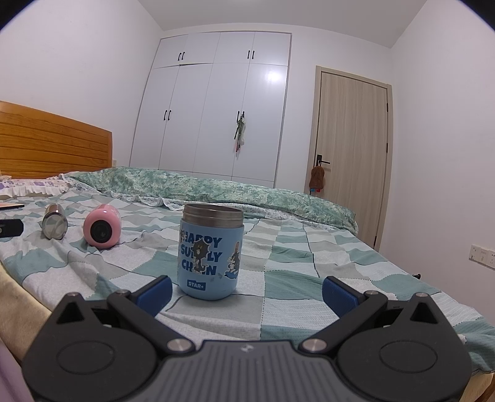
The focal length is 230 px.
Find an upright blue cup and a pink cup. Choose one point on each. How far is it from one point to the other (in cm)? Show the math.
Upright blue cup: at (210, 252), depth ≈ 25.8 cm
Pink cup: at (102, 229), depth ≈ 37.4 cm
Difference across the image ≈ 23.5 cm
Depth difference = 37.4 − 25.8 = 11.6 cm
Total distance = √(difference across the image² + depth difference²) = √(23.5² + 11.6²) = 26.2 cm
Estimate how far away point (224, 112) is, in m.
2.231
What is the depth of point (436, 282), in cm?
119.6
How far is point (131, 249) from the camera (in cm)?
40.7
